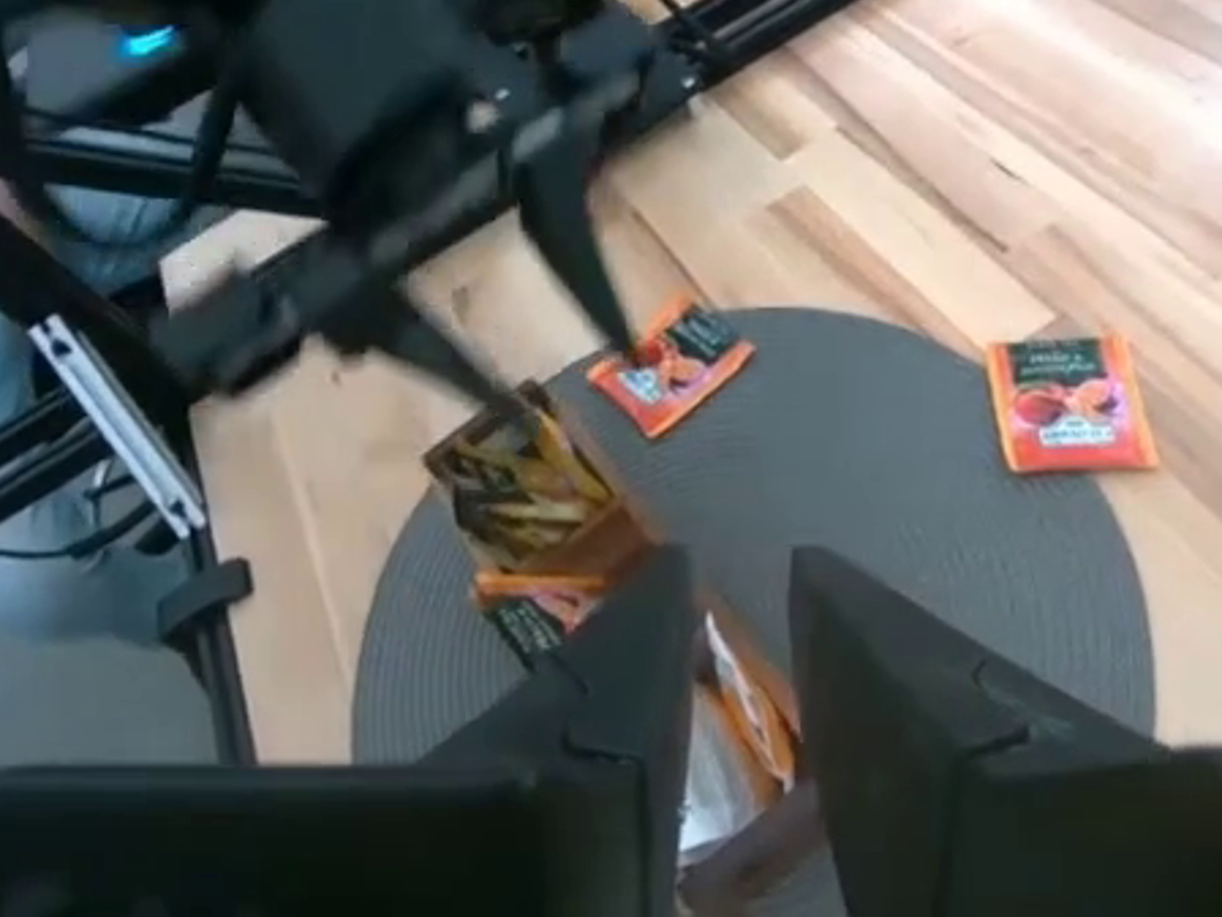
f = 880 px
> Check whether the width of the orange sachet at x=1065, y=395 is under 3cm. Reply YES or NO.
NO
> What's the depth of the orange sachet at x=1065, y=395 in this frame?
Roughly 41.8cm from the viewpoint.
